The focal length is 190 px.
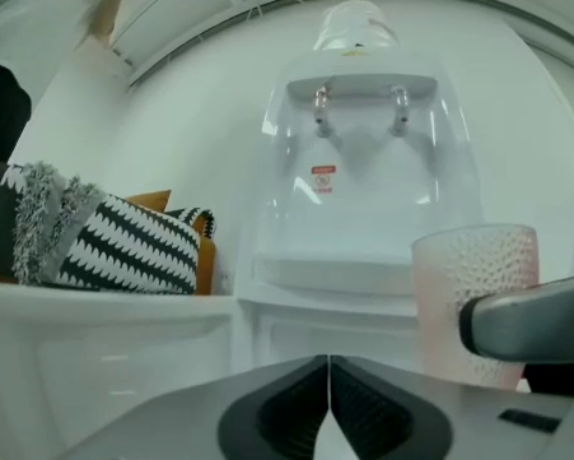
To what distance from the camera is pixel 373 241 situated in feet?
0.705

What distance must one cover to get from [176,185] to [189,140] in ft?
0.859

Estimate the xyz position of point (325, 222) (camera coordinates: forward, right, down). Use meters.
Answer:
(0.245, 0.048, -0.010)

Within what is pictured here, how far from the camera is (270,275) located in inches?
8.28

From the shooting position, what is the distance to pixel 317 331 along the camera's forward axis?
0.731 ft

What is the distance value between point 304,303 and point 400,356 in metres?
0.143

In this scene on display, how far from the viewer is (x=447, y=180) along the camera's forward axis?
0.190 meters

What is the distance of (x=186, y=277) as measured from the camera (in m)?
0.485

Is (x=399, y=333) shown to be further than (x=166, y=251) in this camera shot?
No

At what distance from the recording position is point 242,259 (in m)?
0.241

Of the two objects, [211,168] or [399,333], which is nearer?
[399,333]

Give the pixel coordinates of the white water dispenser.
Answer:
(358, 179)

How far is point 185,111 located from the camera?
1122mm

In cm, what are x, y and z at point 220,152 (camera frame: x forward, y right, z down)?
(83.0, -29.0, -33.5)

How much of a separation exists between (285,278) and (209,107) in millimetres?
1174

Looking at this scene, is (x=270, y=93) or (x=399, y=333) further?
(x=270, y=93)

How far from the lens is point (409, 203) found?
0.209 m

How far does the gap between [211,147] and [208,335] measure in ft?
2.813
